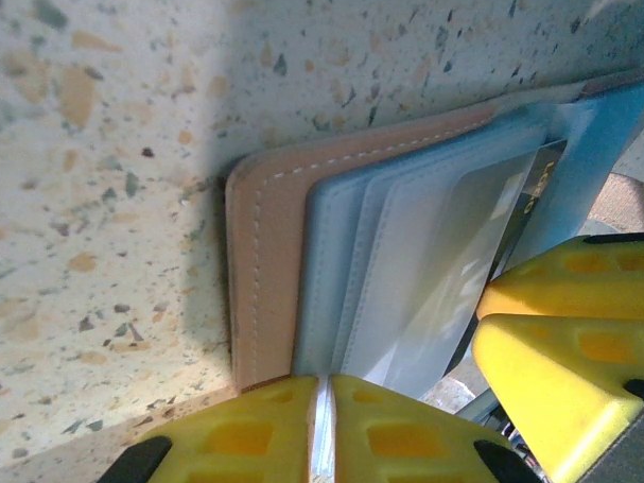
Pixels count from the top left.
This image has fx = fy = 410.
1. How far is the card holder located at (263,278) from me, looking through this camera? (in cm)
Roughly 6.7 cm from the viewpoint.
2. depth check: point (458,93) beyond point (416,349)?
no
3. Please tell me whether point (357,108) or point (505,323) is farther from the camera.
Probably point (505,323).
4. Please compute the straight-line distance between the card holder located at (263,278) and point (564,322). (in cm)
Estimated: 7.9 cm.
